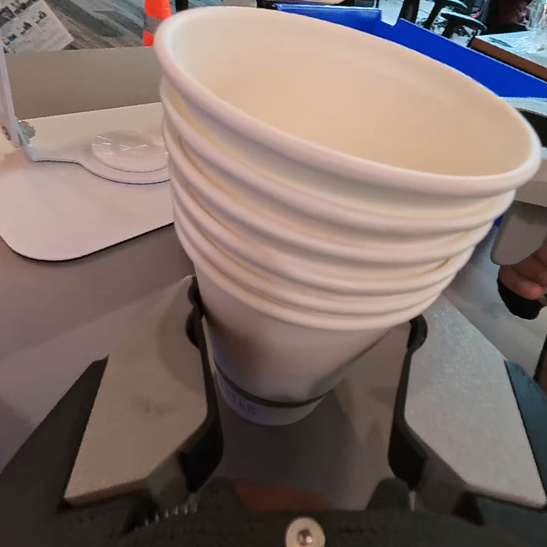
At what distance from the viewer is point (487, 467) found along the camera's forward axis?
0.182ft

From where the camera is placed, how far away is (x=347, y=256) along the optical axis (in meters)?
0.062

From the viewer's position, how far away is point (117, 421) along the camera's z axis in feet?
0.239

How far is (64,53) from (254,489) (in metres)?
0.498

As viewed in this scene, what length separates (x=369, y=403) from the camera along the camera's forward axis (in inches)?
7.18

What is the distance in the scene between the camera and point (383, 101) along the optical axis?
11.4cm

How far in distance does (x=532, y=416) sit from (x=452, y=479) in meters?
0.026

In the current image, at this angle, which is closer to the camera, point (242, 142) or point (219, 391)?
point (242, 142)

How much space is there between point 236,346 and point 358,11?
481 mm

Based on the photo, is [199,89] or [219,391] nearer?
[199,89]

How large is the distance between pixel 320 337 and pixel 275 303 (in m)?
0.017

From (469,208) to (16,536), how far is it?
9.5 centimetres

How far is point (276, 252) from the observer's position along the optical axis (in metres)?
0.069

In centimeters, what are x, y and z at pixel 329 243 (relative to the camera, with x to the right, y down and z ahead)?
(1.1, -0.5, 6.2)

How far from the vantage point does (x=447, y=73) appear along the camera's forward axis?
0.102 meters

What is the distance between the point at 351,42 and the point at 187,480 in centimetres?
13.1

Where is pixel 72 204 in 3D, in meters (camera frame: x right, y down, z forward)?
(-0.137, -0.045, 0.256)

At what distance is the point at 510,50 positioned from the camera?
4.439 feet

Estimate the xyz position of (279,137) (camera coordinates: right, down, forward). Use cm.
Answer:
(0.1, -2.0, 5.3)

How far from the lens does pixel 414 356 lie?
3.30 inches
